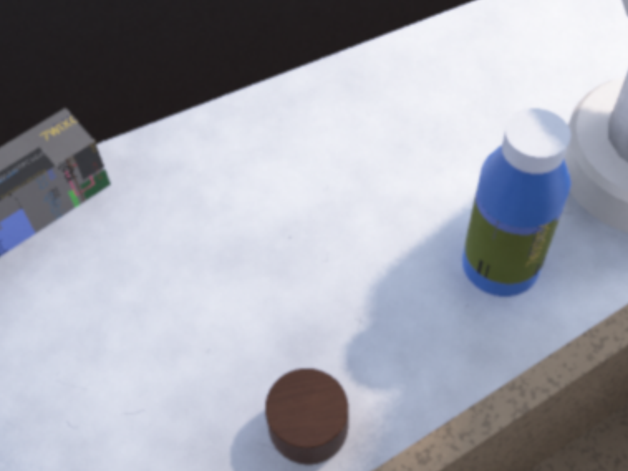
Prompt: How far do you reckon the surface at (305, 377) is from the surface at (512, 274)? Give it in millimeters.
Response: 129

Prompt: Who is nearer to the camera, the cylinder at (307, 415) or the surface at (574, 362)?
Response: surface at (574, 362)

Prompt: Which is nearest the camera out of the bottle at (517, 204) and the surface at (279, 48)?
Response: bottle at (517, 204)

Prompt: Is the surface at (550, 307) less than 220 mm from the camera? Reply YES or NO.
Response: NO

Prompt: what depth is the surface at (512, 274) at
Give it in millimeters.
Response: 493

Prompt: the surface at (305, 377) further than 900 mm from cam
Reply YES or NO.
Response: NO

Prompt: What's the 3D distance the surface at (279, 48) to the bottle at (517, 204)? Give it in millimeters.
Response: 568

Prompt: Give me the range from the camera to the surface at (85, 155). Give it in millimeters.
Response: 529

